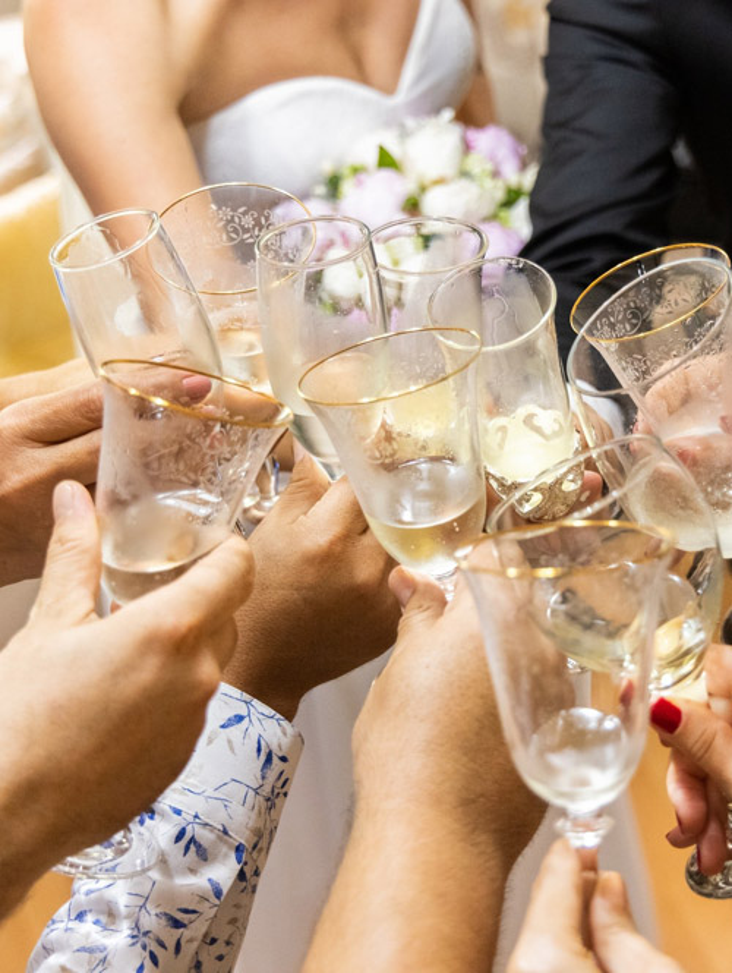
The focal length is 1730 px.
### Give me the depth of the white rose at [461, 200]. In millimetres, please. Answer in JSON.
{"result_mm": 1603}

### Camera distance of the bridal bouquet at [437, 179], in millimetres? Answer in JSON.
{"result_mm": 1639}

### What's the length of the vector from the bridal bouquet at [437, 179] to the white rose at [461, 200], in millimetres? Answer in JSON.
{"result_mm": 49}

### Taking depth into account, what's the distance between the point at [226, 708] and the point at [76, 550], in millimetres? Answer in JSON.
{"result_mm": 207}

### Quick one: depth of the point at [76, 550], in millimetres? Answer in JSON.
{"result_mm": 872}

